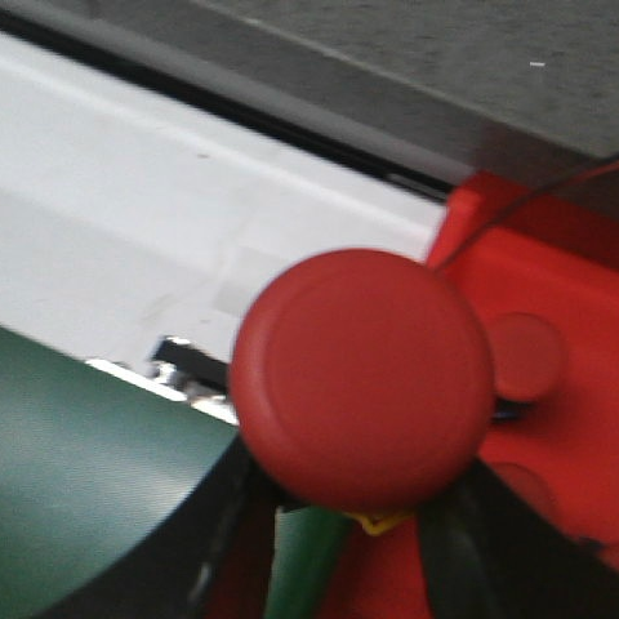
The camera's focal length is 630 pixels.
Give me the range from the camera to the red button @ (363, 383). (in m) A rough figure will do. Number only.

0.08

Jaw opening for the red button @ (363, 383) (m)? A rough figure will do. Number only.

0.04

